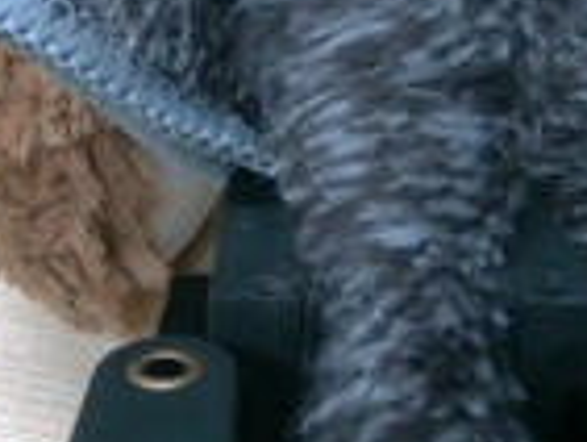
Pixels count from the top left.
| camera range to the spot at <243, 243> | 9 centimetres. |
| the spot at <243, 243> to the spot at <555, 235> straight line | 3 centimetres. |
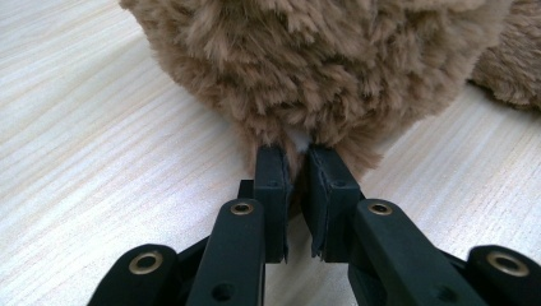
| camera range to the spot at <55, 193> | 12 centimetres. |
| the spot at <334, 40> to the spot at <314, 236> straight line | 5 centimetres. |
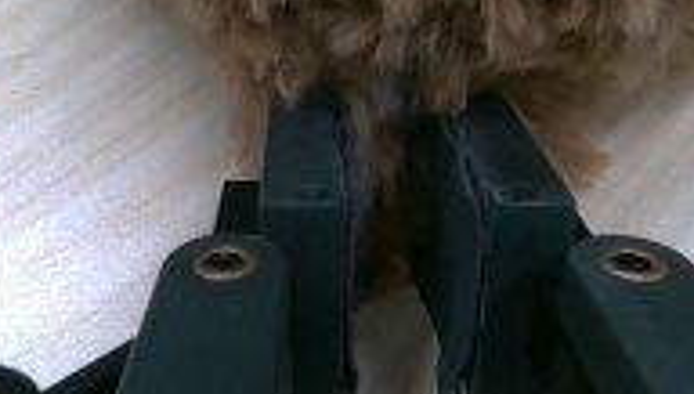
| camera range to the spot at <359, 142> | 9 centimetres. |
| the spot at <587, 34> to the spot at <164, 63> straight line | 7 centimetres. |
